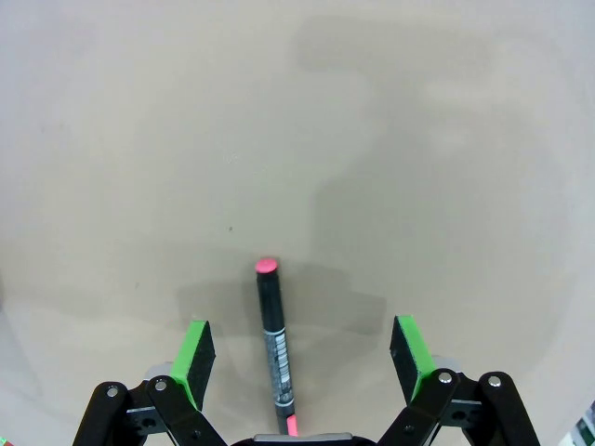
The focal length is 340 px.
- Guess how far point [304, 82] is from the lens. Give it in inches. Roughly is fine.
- It's about 5 inches away.
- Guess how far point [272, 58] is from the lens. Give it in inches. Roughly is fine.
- It's about 5 inches away.
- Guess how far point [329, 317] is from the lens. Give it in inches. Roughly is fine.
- It's about 6 inches away.
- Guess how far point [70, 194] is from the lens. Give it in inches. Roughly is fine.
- It's about 5 inches away.
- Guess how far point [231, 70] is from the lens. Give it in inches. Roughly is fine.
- It's about 5 inches away.
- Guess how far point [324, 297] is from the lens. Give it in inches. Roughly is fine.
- It's about 6 inches away.
